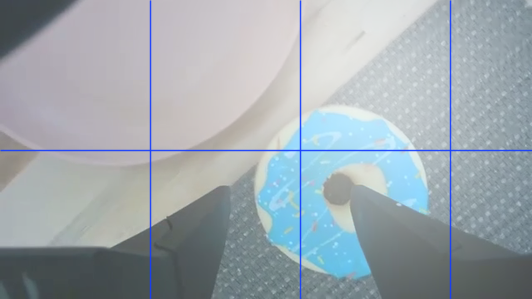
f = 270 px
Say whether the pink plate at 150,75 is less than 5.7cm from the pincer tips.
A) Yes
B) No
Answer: B) No
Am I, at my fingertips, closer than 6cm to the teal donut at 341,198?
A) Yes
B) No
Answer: A) Yes
